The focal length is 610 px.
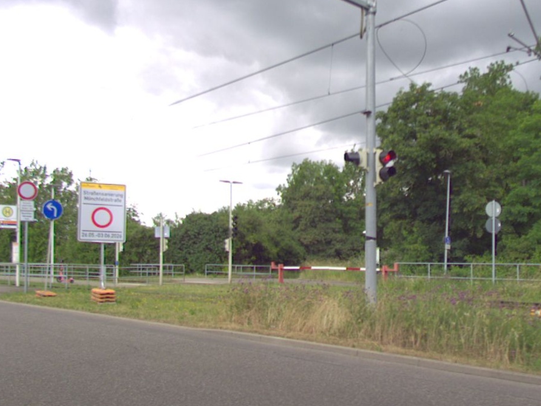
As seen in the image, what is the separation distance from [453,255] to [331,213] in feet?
101

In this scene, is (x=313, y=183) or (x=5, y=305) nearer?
(x=5, y=305)

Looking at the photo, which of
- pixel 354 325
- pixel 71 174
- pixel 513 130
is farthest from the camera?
pixel 71 174

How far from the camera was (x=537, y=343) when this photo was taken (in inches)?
284

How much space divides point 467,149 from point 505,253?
19.1ft

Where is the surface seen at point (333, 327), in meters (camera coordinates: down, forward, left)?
(1.99, 9.82, -1.05)

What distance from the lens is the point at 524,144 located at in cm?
3089

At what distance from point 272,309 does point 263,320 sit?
33.0 inches

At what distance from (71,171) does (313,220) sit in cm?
2548

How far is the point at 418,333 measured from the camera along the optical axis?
8.47 metres

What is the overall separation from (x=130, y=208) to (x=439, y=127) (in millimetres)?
17444

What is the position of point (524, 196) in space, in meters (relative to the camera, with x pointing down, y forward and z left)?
(-0.35, 30.10, -12.98)

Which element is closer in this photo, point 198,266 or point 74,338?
point 74,338

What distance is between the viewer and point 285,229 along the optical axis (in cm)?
5470

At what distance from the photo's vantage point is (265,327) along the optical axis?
1047 centimetres

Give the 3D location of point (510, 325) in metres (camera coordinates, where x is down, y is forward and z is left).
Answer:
(1.57, 7.73, -3.18)

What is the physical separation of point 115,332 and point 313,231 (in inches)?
2021

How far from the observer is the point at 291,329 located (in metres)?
10.1

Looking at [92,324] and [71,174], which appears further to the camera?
[71,174]

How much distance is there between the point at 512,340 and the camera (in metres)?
7.59

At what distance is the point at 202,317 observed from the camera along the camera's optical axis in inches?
496

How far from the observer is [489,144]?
32512 millimetres

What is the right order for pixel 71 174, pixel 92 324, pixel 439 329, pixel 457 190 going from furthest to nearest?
pixel 71 174, pixel 457 190, pixel 92 324, pixel 439 329
